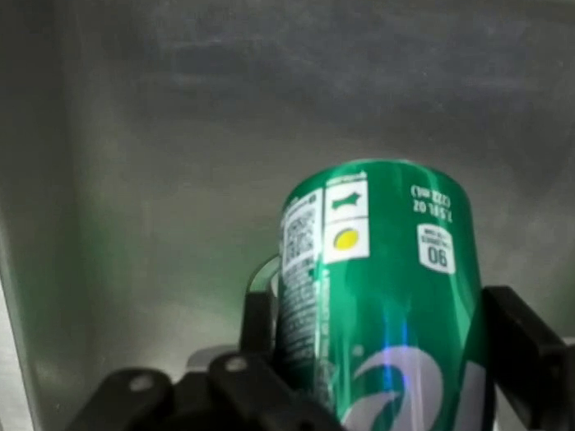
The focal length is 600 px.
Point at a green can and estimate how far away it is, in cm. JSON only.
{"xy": [381, 340], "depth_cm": 13.5}
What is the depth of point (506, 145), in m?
0.377
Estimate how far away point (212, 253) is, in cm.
44.2
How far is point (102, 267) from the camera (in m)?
0.433
